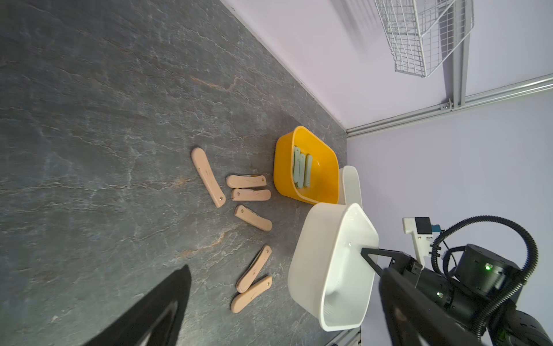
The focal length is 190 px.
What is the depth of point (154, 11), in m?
0.297
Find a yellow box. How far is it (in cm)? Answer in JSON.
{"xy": [323, 190], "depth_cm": 59.8}
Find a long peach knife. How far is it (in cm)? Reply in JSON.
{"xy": [200, 161], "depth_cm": 31.6}
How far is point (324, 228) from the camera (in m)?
0.274
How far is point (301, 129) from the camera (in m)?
0.474
